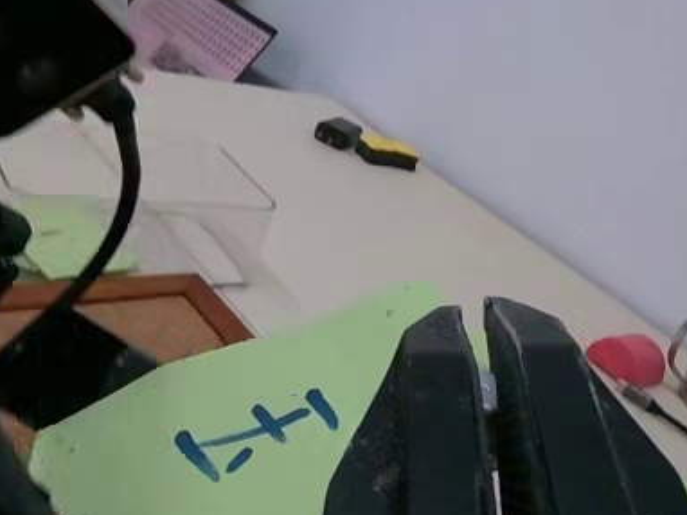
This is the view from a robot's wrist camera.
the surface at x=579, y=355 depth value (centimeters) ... 8
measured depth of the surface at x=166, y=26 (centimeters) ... 105
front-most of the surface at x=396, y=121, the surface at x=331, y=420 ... surface at x=331, y=420
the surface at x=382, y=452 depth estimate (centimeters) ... 7
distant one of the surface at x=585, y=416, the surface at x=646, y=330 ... surface at x=646, y=330
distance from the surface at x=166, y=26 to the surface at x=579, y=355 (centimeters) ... 107
